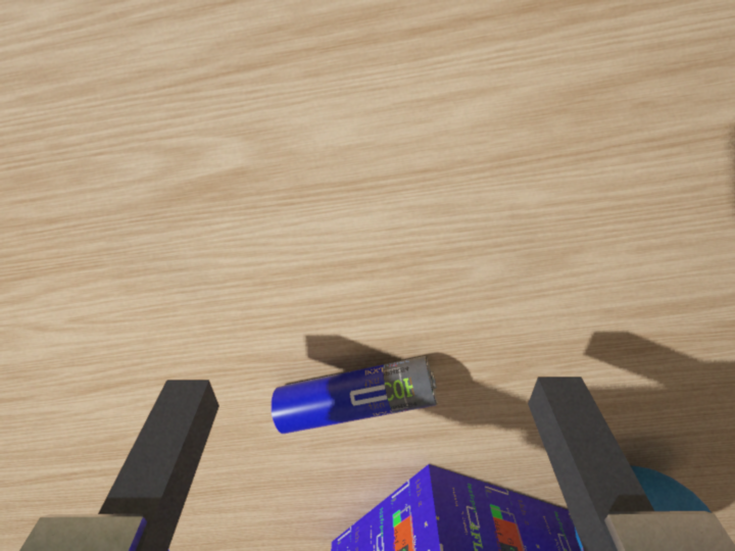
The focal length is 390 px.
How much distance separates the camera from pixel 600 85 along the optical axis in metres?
0.111

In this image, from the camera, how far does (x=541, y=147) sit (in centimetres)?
12.1

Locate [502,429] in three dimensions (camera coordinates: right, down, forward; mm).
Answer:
(71, 81, 206)

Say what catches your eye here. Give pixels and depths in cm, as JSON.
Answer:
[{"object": "battery", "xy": [354, 396], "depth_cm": 16.3}]

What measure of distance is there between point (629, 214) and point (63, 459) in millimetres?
301

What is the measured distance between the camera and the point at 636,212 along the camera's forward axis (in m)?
0.135

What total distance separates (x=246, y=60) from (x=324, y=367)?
0.407 feet

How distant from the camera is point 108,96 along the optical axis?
0.368ft

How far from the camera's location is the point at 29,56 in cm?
10.6

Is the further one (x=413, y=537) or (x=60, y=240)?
(x=413, y=537)

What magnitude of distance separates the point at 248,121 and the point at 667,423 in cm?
24.5

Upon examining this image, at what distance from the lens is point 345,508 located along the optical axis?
256 mm

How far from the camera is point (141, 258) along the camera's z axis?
0.144 metres

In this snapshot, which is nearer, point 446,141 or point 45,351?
point 446,141

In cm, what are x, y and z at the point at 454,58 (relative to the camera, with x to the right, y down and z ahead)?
(2.4, -5.9, 10.7)

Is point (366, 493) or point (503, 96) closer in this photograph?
point (503, 96)

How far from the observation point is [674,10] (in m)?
0.101

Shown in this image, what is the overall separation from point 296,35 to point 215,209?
0.197 ft
